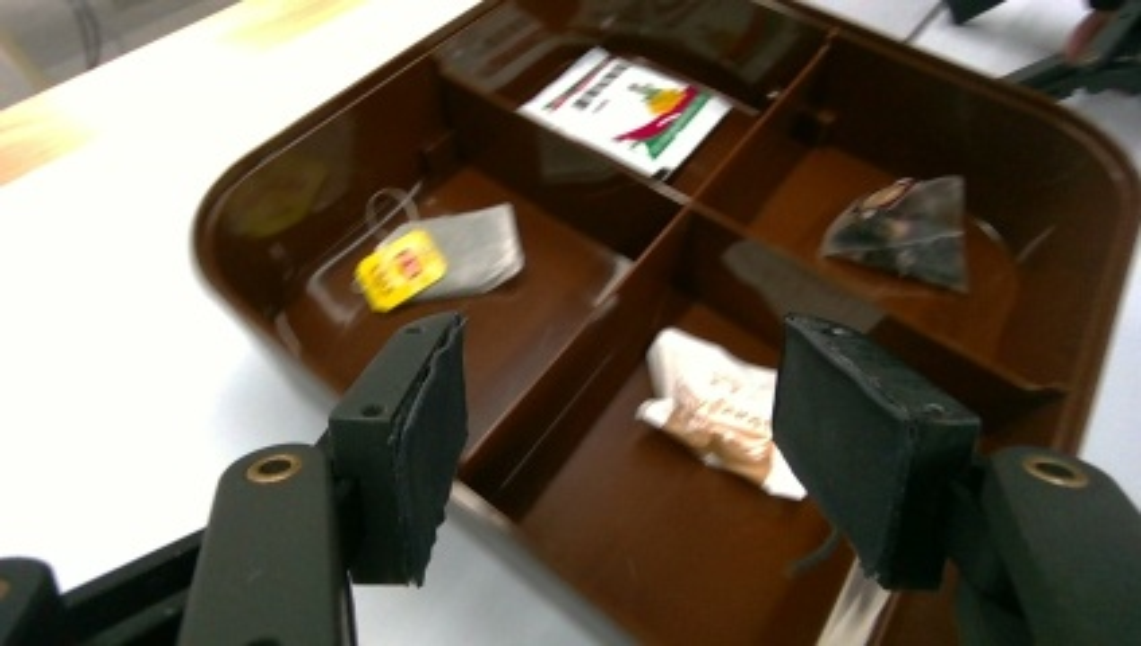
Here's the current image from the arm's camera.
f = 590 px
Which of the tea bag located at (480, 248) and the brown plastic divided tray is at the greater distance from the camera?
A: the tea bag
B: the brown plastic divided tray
A
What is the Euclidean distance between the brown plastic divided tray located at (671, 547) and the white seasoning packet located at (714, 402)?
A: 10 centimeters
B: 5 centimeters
B
